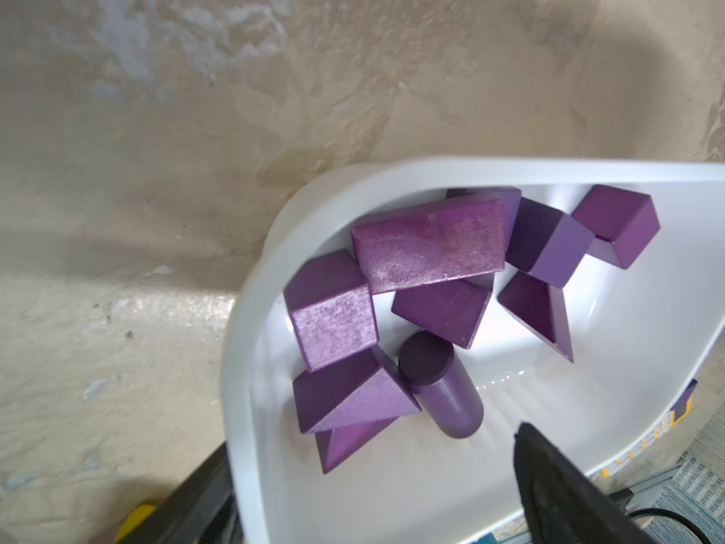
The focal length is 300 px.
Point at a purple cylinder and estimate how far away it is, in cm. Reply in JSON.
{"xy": [437, 380], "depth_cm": 14.0}
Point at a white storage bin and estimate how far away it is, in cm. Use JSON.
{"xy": [589, 406], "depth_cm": 20.0}
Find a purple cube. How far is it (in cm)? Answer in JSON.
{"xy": [619, 214], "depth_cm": 15.2}
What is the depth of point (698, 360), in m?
0.178
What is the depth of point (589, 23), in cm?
13.5
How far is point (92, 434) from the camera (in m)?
0.121
